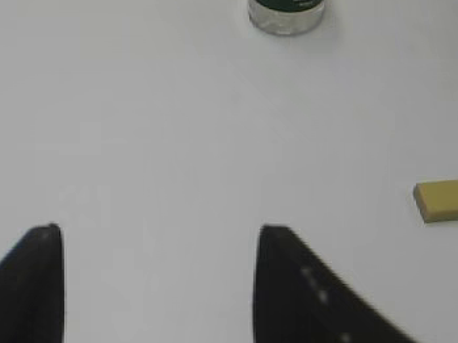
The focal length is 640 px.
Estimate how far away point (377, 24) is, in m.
0.495
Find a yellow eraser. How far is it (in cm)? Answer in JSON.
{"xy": [450, 200], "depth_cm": 38.1}
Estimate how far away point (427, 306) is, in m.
0.351
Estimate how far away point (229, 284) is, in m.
0.365
